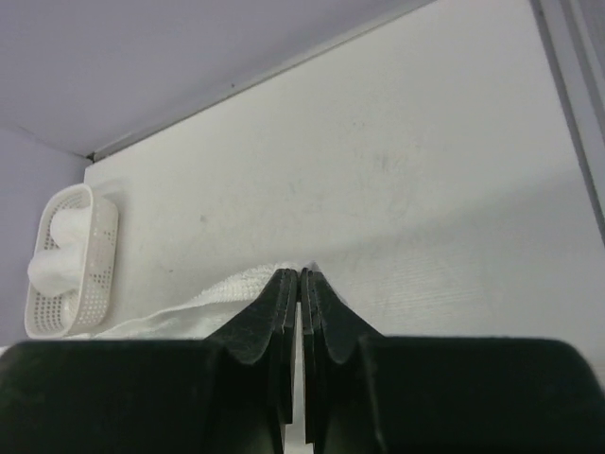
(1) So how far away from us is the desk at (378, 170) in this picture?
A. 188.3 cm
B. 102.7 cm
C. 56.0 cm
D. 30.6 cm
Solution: C
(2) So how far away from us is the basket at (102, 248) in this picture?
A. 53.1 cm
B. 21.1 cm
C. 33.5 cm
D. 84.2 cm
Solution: D
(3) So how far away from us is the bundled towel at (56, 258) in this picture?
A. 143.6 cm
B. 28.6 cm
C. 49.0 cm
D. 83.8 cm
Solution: D
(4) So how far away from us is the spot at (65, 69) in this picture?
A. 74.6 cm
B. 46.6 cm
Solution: A
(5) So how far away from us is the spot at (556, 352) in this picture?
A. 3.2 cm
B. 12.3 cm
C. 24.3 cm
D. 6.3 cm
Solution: A
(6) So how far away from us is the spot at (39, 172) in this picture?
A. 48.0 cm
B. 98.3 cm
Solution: B
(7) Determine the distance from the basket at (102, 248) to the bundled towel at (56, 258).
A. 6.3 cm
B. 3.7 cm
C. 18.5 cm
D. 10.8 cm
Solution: D
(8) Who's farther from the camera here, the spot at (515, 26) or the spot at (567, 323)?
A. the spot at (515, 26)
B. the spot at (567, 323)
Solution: A
